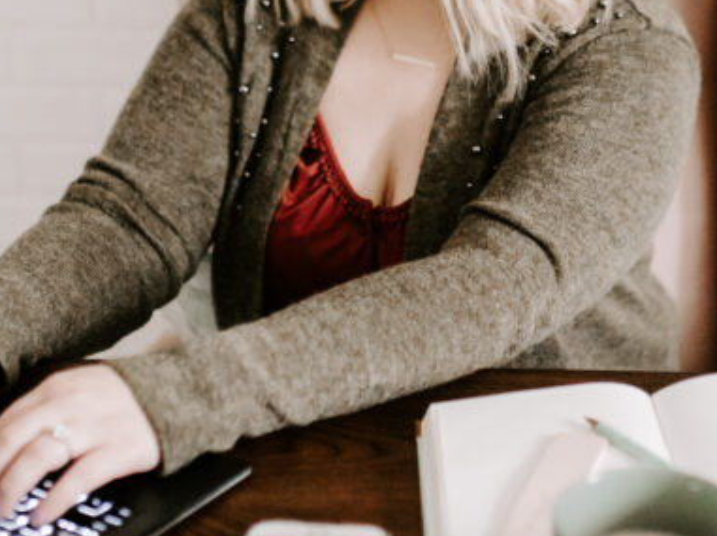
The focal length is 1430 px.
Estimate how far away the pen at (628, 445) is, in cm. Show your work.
Edge pixels: (584, 418), (672, 467)
True span across the line of sight ≈ 6.0 cm
Apparent span = √((672 − 584)² + (467 − 418)²) = 101 px
Depth = focal length × true span ÷ apparent span = 1430 × 6.0 ÷ 101 = 85.0 cm
